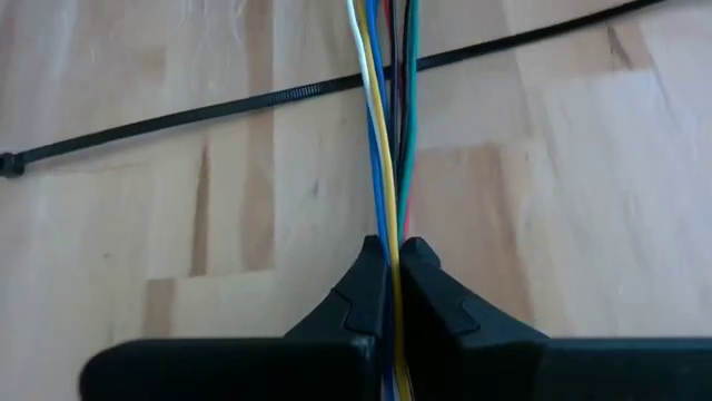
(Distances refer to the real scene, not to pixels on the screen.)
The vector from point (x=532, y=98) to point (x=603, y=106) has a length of 24 mm.
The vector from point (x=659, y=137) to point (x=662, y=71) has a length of 25 mm.
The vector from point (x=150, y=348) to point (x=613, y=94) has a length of 153 mm.
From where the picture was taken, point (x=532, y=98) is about 129 mm away.
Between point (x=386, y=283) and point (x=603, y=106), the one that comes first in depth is point (x=386, y=283).
